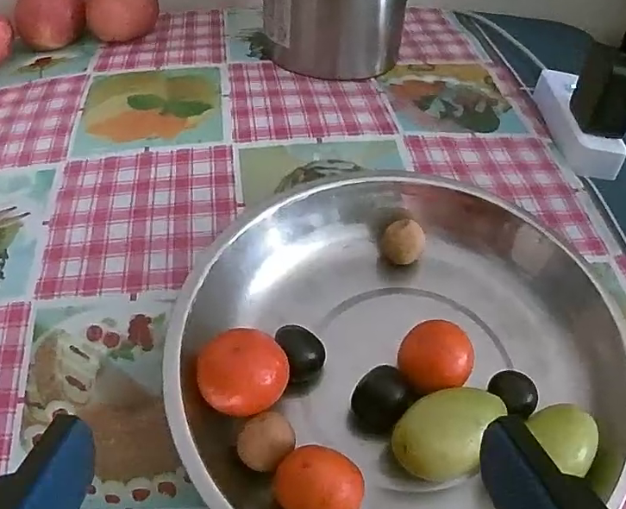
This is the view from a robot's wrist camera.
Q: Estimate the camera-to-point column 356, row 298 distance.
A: approximately 290 millimeters
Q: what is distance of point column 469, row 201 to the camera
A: approximately 304 millimeters
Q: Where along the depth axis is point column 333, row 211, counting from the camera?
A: approximately 304 millimeters
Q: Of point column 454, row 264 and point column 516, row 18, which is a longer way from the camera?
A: point column 516, row 18
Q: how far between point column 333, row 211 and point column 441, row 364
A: approximately 113 millimeters
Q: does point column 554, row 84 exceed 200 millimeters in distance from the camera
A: yep
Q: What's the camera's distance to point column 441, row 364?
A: approximately 232 millimeters
